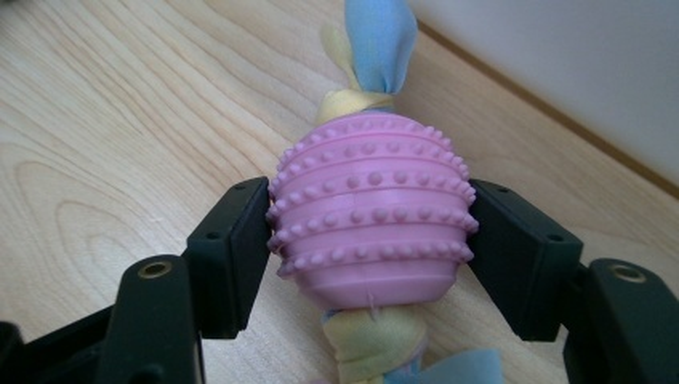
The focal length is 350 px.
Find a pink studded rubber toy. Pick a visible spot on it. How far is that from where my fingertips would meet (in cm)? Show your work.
Where the fingertips would meet: at (366, 212), depth ~ 11.2 cm
Pink studded rubber toy: at (373, 223), depth ~ 7.4 cm
Ahead = object depth - fingertip depth = 7.4 - 11.2 = -3.8 cm
Right of the fingertips ~ -0.1 cm
Down from the fingertips ~ 0.0 cm
Distance = sqrt(ahead**2 + right**2 + down**2) = sqrt((-3.8)**2 + (-0.1)**2 + 0.0**2) = 3.8 cm
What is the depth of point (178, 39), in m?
0.164
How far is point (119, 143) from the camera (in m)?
0.151
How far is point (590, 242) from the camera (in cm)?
12.5
